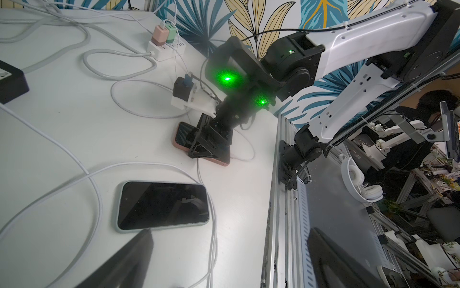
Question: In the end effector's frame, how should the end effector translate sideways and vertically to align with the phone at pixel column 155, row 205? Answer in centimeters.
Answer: Left: 12.4 cm, down: 12.2 cm.

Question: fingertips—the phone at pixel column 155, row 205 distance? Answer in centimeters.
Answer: 22.0 cm.

